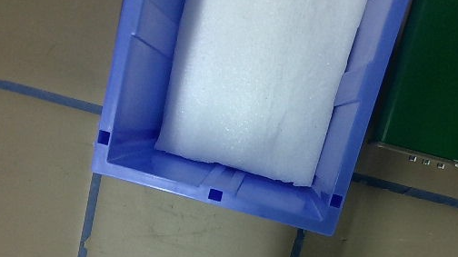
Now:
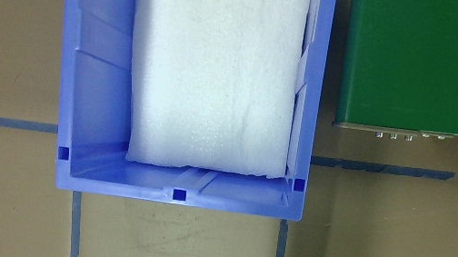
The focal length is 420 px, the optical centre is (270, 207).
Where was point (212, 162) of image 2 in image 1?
[241, 162]
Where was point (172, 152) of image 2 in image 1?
[202, 146]
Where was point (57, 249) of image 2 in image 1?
[69, 227]
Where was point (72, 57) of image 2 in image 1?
[126, 41]
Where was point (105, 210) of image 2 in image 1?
[124, 194]
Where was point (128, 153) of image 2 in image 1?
[158, 141]
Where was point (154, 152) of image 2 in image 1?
[184, 144]
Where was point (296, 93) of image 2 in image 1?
[336, 105]
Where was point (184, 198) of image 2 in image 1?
[219, 199]
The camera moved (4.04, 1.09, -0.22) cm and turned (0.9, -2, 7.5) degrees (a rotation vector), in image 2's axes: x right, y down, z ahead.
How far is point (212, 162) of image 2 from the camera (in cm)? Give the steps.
Same point in image 1: (241, 162)
Lens distortion: small
With the camera's turn undone = (241, 162) rotated by (-0.9, 2, -7.5) degrees = (251, 172)
Shift in x = 251 − 212 = 39 px
Pixels from centre = 251 − 270 = -19 px
Depth = (focal length × move right − pixels from centre × move ahead) ÷ shift = (420 × 4.04 − (-19) × (-0.22)) ÷ 39 = (1696.8 − 4.18) ÷ 39 = 1692.62 ÷ 39 = 43.4 cm
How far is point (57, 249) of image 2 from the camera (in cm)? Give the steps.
Same point in image 1: (69, 227)
Lens distortion: small
With the camera's turn undone = (69, 227) rotated by (-0.9, 2, -7.5) degrees = (91, 258)
Shift in x = 91 − 57 = 34 px
Pixels from centre = 91 − 270 = -179 px
Depth = (focal length × move right − pixels from centre × move ahead) ÷ shift = (420 × 4.04 − (-179) × (-0.22)) ÷ 34 = (1696.8 − 39.38) ÷ 34 = 1657.42 ÷ 34 = 48.7 cm
